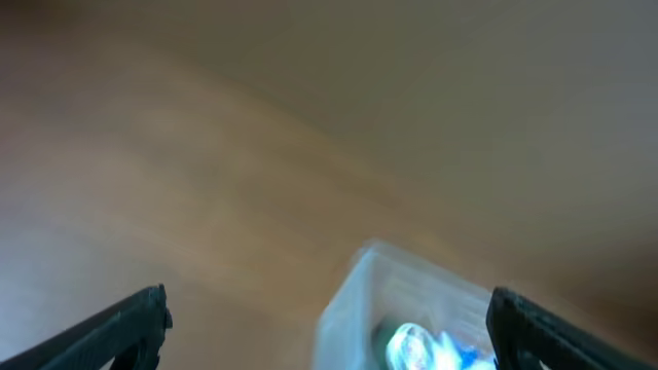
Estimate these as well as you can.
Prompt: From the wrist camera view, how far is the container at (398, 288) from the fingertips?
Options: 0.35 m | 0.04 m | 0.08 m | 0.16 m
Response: 0.35 m

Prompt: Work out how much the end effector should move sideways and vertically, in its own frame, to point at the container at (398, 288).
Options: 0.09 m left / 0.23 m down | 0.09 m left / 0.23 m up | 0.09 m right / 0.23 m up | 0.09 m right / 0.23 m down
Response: 0.09 m right / 0.23 m down

